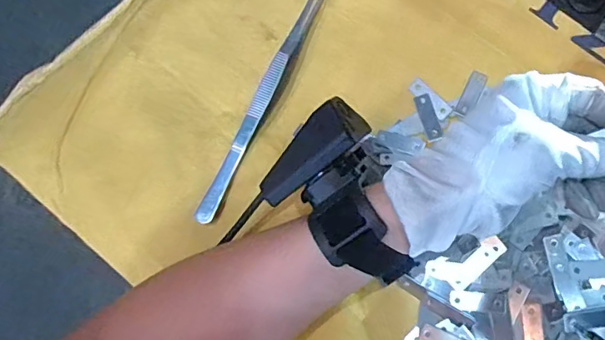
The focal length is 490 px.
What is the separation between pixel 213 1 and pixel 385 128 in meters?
0.159

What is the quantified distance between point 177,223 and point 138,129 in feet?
0.237

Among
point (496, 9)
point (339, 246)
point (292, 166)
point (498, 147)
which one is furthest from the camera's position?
point (496, 9)

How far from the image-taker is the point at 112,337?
0.293m

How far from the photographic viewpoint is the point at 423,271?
315mm

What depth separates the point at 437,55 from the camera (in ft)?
1.175

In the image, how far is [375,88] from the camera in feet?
1.193

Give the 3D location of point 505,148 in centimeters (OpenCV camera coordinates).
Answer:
(9.9, -1.1, 22.4)

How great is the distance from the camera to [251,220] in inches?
12.86

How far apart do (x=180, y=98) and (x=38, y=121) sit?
12.2 cm

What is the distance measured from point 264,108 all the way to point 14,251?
35.72 inches

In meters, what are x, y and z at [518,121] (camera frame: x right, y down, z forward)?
(0.107, -0.024, 0.228)

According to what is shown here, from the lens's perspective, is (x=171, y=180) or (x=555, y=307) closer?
(x=555, y=307)

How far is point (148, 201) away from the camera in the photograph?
1.214 feet

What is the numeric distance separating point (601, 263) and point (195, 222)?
270 millimetres

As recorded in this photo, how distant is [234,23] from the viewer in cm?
38.4

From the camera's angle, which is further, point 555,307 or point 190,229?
point 190,229

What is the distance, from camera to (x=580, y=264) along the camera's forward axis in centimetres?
27.6

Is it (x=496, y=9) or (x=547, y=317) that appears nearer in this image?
(x=547, y=317)

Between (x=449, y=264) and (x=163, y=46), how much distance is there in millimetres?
255

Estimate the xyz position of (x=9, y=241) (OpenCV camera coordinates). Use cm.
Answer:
(-54.4, 14.0, 107.3)

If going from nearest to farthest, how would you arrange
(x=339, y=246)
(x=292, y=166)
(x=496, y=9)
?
(x=339, y=246) → (x=292, y=166) → (x=496, y=9)

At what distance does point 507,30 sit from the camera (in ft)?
1.122
